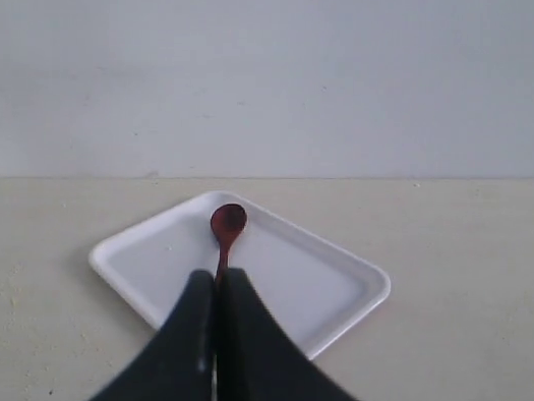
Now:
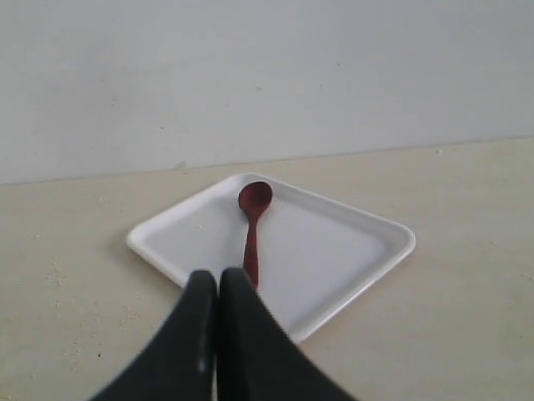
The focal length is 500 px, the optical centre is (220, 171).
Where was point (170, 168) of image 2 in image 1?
[141, 177]
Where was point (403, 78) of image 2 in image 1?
[388, 109]
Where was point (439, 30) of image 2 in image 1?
[430, 64]
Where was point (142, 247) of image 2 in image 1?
[105, 268]
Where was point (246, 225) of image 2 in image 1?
[217, 251]
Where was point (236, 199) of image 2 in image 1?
[208, 222]
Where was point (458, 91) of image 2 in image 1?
[441, 126]
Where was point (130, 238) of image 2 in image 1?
[93, 256]
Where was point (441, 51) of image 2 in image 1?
[429, 86]
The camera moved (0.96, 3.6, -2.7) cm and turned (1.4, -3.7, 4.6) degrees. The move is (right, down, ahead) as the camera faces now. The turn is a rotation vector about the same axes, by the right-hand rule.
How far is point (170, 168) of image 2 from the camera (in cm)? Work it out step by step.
Match in image 1: (141, 177)
Lens distortion: small
Corrected for the turn = (141, 177) rotated by (-1.4, 3.7, -4.6) degrees = (175, 194)
Disparity in y = 194 - 168 = 26 px
Pixels from centre = 194 - 171 = 23 px
Depth = (focal length × move down - pixels from centre × move ahead) / disparity = (500 × 3.6 - 23 × (-2.7)) / 26 = (1800 - (-62.1)) / 26 = 1862.1 / 26 = 71.6 cm
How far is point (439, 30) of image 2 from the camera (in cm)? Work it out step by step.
Match in image 1: (430, 64)
Lens distortion: small
Corrected for the turn = (430, 64) rotated by (-1.4, 3.7, -4.6) degrees = (459, 56)
Disparity in y = 56 - 30 = 26 px
Pixels from centre = 56 - 171 = -115 px
Depth = (focal length × move down - pixels from centre × move ahead) / disparity = (500 × 3.6 - (-115) × (-2.7)) / 26 = (1800 - 310.5) / 26 = 1489.5 / 26 = 57.3 cm
